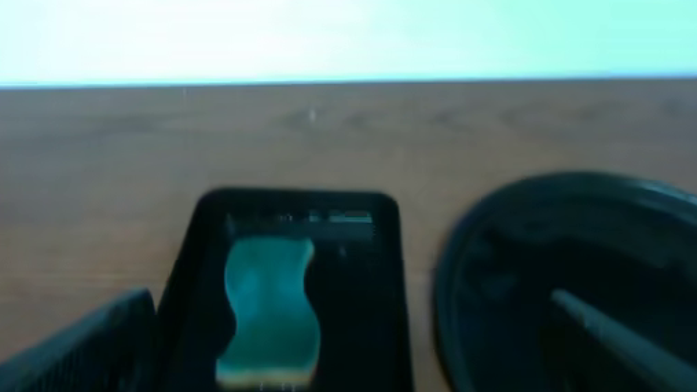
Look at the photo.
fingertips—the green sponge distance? 252 millimeters.
